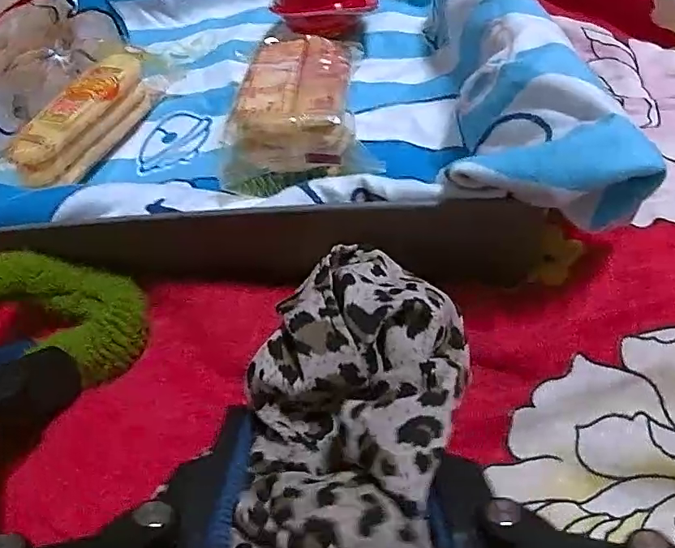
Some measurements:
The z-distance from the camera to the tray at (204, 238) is fourteen centimetres.
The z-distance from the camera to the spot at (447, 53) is twenty centimetres.
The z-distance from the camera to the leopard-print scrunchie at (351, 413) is nine centimetres.
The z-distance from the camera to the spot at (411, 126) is nineteen centimetres.
